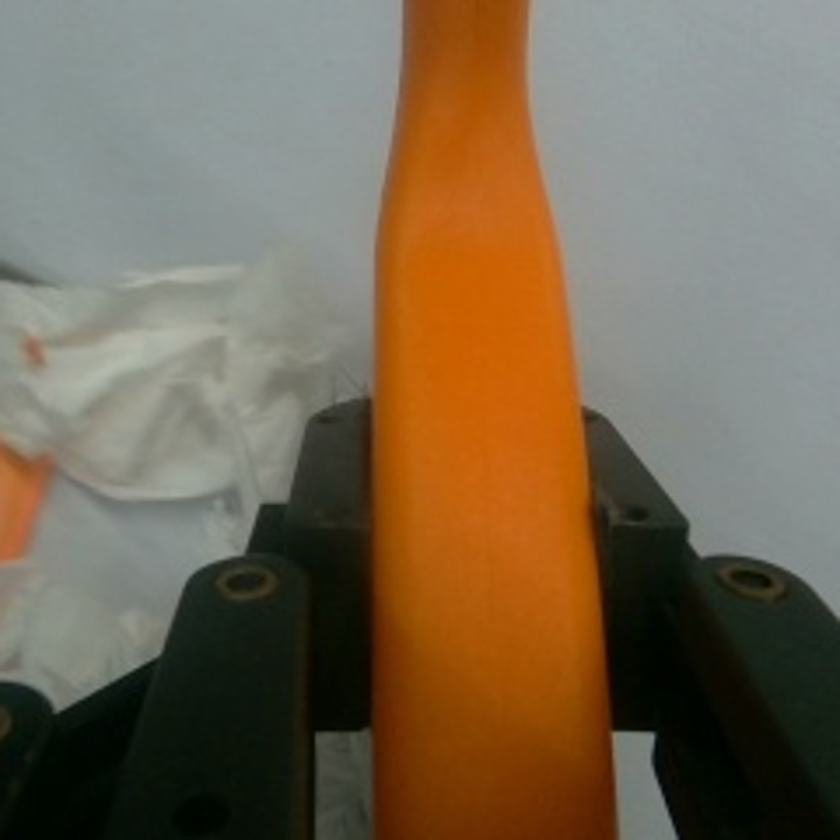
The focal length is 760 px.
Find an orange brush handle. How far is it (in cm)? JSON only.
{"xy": [491, 656], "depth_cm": 7.2}
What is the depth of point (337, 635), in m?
0.078
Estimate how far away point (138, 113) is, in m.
0.213
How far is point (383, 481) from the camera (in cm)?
8.2
